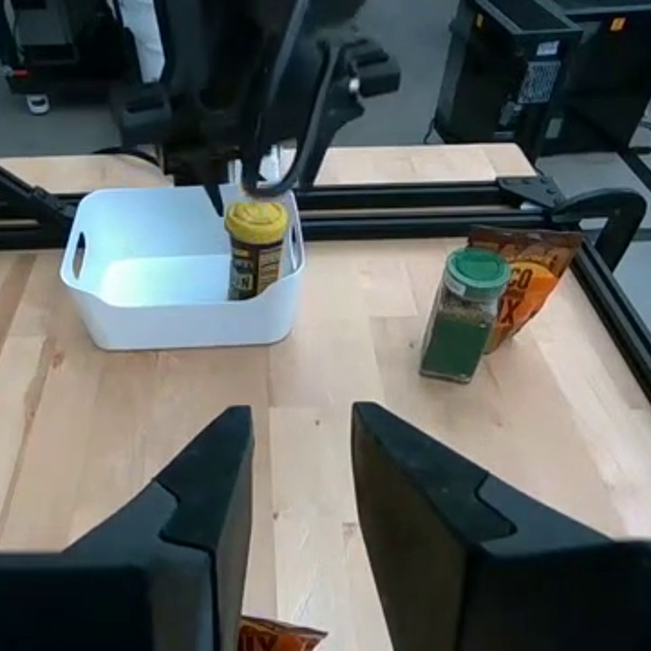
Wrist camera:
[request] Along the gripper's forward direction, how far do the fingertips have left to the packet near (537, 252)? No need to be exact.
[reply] Something like 33 centimetres.
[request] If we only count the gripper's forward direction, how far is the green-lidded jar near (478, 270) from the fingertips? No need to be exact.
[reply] Roughly 31 centimetres.
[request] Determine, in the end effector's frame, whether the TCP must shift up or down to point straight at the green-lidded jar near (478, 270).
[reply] It's down.
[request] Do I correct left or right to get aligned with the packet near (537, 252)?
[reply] Should be right.
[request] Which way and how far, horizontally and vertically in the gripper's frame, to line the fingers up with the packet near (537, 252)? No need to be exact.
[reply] Move the gripper 21 centimetres right and 4 centimetres down.
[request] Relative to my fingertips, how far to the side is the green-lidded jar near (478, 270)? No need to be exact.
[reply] It's 16 centimetres right.
